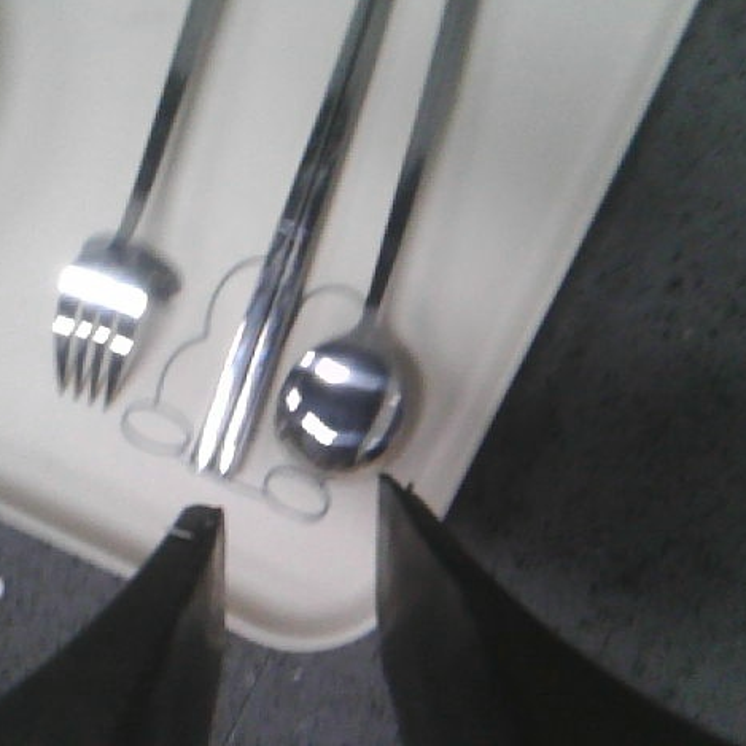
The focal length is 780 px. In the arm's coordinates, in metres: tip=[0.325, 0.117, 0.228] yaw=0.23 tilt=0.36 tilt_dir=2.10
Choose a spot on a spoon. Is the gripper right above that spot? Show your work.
Spoon: pixel (345, 396)
Spot straight below the gripper: (349, 450)
Gap right in the image ≈ 0.000 m
Gap up in the image ≈ 0.016 m
Image right, in the arm's axes = (cos(yaw), sin(yaw)) = (cos(0.23), sin(0.23)) = (0.974, 0.228)
Image up, in the arm's axes = (-sin(yaw), cos(yaw)) = (-0.228, 0.974)
Move = gap right × image right + gap up × image up = 0.000 × (0.974, 0.228) + 0.016 × (-0.228, 0.974) = (-0.004, 0.016) m
New position = tip + move = (0.325, 0.117) + (-0.004, 0.016) = (0.321, 0.133) m
Length of the move = √((-0.004)² + 0.016²) = 0.016 m
Lined up (within 0.02 m)? 0.016 < 0.02, so yes
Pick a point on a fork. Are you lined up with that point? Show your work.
Fork: pixel (108, 288)
Spot straight below the gripper: (349, 450)
Gap right in the image ≈ -0.070 m
Gap up in the image ≈ 0.049 m
Image right, in the arm's axes = (cos(yaw), sin(yaw)) = (cos(0.23), sin(0.23)) = (0.974, 0.228)
Image up, in the arm's axes = (-sin(yaw), cos(yaw)) = (-0.228, 0.974)
Move = gap right × image right + gap up × image up = -0.070 × (0.974, 0.228) + 0.049 × (-0.228, 0.974) = (-0.079, 0.032) m
New position = tip + move = (0.325, 0.117) + (-0.079, 0.032) = (0.246, 0.149) m
Length of the move = √((-0.079)² + 0.032²) = 0.085 m
Lined up (within 0.02 m)? 0.085 ≥ 0.02, so no
